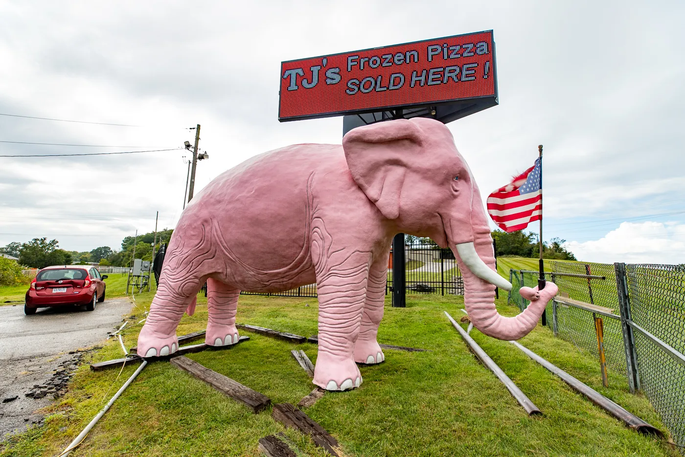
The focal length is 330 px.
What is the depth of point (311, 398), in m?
2.777
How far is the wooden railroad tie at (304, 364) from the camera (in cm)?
389.5
